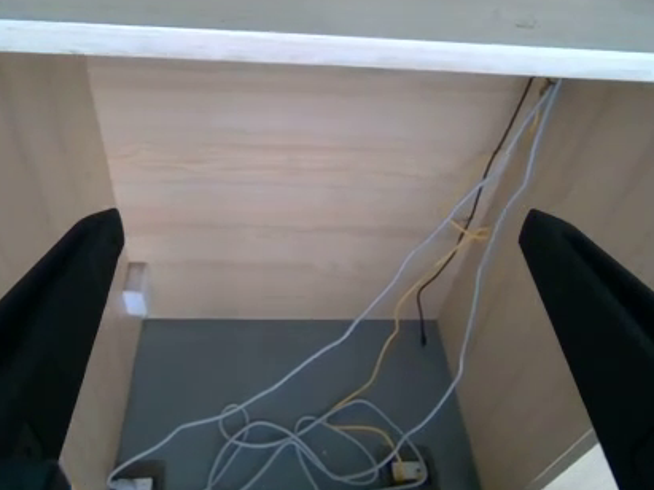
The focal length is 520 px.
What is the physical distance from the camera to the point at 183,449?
106.6 cm

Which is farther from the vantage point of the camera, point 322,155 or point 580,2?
point 322,155

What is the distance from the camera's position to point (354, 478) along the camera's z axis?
1065 millimetres

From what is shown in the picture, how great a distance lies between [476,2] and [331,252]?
813mm

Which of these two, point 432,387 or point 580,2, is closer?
point 580,2

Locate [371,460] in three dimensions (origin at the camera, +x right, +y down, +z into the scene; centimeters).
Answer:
(9.1, 44.9, 109.5)

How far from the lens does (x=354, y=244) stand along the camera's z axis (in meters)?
1.12

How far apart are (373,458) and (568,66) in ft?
3.17

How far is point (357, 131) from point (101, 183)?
0.45m

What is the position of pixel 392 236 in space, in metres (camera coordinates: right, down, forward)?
(0.134, -0.017, 1.111)

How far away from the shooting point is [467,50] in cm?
28.6

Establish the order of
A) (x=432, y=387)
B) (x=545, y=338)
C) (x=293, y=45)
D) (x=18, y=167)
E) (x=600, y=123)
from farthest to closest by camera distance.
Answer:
1. (x=432, y=387)
2. (x=545, y=338)
3. (x=600, y=123)
4. (x=18, y=167)
5. (x=293, y=45)

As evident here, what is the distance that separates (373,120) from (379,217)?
23.1 centimetres

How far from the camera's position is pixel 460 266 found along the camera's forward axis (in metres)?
1.18

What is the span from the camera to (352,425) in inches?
44.71

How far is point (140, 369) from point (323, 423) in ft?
1.41

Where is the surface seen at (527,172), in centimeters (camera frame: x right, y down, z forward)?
(34.4, -12.4, 93.0)

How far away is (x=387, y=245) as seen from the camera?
1130mm

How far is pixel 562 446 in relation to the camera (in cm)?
84.3

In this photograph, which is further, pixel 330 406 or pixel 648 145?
pixel 330 406

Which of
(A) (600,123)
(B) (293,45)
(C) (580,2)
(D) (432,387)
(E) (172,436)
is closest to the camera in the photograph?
(B) (293,45)

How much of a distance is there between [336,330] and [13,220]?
85.1cm

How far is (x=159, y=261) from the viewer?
42.90 inches
